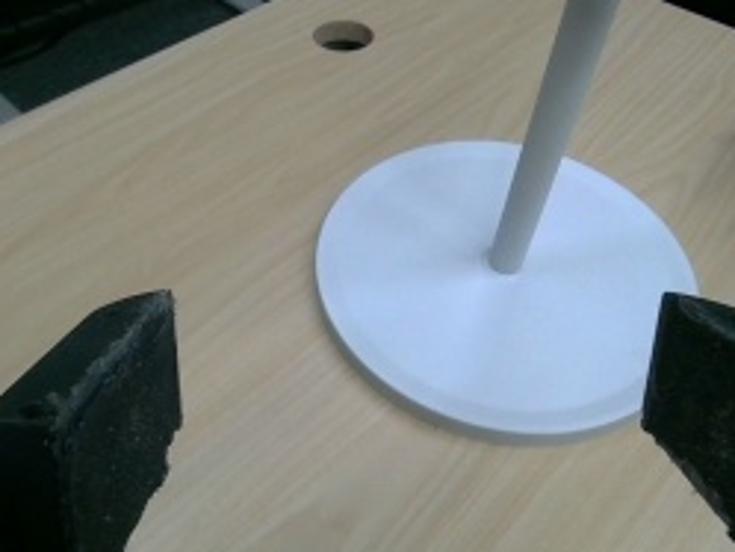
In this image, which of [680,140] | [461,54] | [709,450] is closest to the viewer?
[709,450]

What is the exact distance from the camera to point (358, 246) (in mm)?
359

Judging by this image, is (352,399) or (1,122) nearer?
(352,399)

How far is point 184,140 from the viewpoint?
430 mm

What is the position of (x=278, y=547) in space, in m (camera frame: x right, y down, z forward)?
(-0.036, 0.111, 0.259)

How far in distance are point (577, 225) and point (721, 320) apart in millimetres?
315

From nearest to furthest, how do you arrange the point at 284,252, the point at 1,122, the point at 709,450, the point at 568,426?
the point at 709,450
the point at 568,426
the point at 284,252
the point at 1,122

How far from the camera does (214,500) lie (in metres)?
0.270

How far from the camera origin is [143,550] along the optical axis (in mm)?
255

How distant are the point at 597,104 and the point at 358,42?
205 millimetres

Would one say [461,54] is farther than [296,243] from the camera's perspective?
Yes

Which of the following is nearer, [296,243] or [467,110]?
[296,243]

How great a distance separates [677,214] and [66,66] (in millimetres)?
1655

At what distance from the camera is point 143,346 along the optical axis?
0.083m

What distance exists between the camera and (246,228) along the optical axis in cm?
37.9

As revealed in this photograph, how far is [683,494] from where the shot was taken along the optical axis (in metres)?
0.285

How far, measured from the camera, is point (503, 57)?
522 millimetres

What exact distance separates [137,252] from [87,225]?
1.57 inches

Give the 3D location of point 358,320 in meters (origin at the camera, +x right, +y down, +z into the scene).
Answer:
(-0.005, 0.023, 0.326)

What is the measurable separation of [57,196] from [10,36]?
5.387 ft

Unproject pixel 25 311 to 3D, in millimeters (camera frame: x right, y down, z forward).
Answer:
(-180, 19, 333)

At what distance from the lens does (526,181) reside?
309mm

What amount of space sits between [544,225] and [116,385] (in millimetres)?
343
